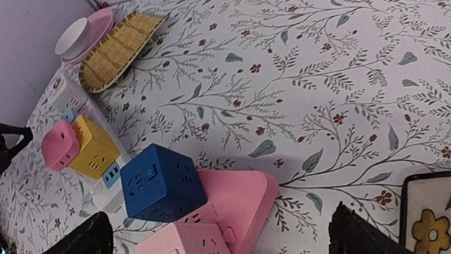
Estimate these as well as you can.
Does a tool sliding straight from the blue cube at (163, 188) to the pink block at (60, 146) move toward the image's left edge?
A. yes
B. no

A

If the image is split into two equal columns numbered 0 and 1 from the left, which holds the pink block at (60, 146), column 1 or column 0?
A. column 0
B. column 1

A

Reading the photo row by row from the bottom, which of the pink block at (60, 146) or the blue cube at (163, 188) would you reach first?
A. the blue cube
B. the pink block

A

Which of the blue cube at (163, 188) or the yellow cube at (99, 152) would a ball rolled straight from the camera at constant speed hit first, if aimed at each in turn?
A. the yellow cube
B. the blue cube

B

